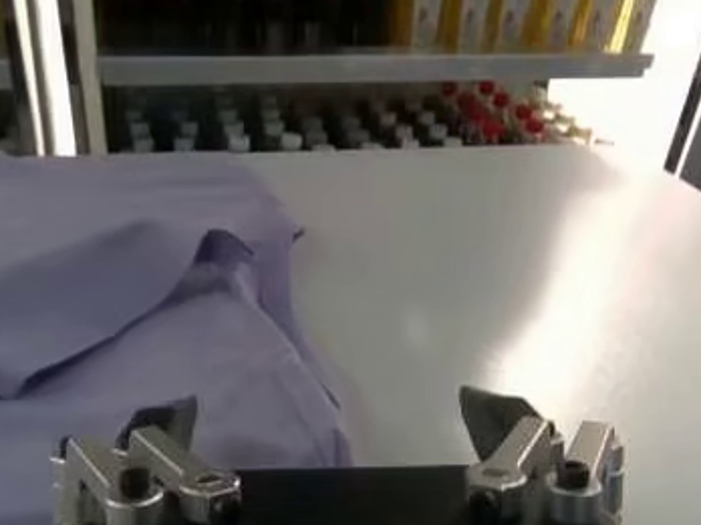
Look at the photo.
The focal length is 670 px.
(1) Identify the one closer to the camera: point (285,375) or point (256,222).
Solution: In this photo, of point (285,375) and point (256,222), the one closer to the camera is point (285,375).
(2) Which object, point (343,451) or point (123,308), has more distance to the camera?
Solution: Of point (343,451) and point (123,308), the camera is farther from point (123,308).
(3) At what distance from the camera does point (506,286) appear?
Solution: The distance between the lens and point (506,286) is 0.354m.
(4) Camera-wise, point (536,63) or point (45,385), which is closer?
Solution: In this photo, of point (536,63) and point (45,385), the one closer to the camera is point (45,385).
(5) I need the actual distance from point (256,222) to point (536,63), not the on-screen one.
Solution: Point (256,222) and point (536,63) sit about 0.811m from each other.
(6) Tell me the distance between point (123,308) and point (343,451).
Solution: Point (343,451) lies at a distance from point (123,308) of about 0.126m.
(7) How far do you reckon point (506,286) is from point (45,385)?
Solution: Going straight from point (506,286) to point (45,385) covers 0.227m.
